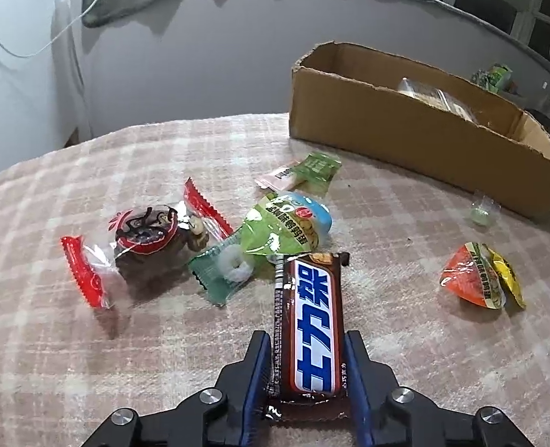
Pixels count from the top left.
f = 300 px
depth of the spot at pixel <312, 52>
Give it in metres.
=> 0.252 m
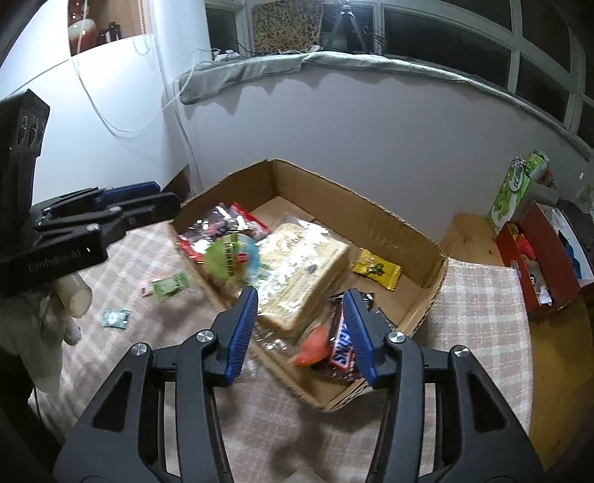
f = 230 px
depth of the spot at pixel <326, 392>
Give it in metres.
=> 0.156 m
